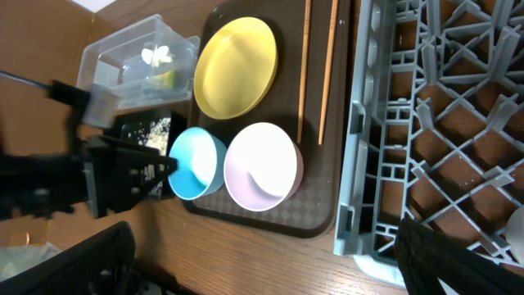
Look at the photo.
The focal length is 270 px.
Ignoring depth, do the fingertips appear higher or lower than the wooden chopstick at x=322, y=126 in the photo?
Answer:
Lower.
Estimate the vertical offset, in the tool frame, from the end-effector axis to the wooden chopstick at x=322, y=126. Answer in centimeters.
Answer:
Down 5.4 centimeters.
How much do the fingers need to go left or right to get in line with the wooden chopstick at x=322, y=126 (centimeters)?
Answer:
Right 8.4 centimeters.
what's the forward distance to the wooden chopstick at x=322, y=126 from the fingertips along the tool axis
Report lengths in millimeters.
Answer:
267 millimeters.
